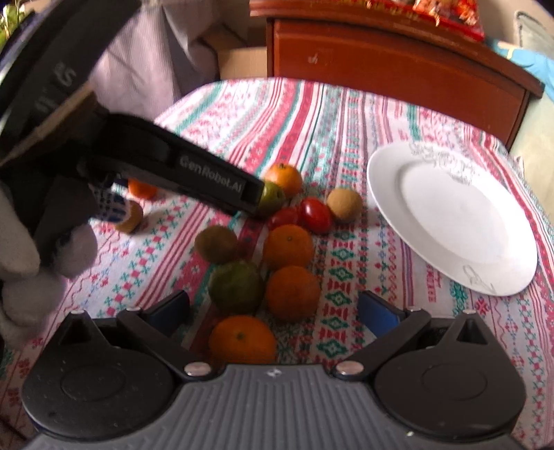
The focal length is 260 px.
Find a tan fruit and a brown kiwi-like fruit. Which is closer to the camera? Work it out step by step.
Tan fruit: at (345, 204), depth ≈ 19.2 cm
Brown kiwi-like fruit: at (215, 243), depth ≈ 16.8 cm
Compare the depths: 16.8 < 19.2
Closer to the camera: brown kiwi-like fruit
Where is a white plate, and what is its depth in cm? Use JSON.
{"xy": [450, 218], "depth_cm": 20.4}
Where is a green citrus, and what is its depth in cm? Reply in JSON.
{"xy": [236, 286], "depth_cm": 14.2}
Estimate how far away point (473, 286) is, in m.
0.145
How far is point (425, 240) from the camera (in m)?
0.181
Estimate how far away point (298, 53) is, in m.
0.333
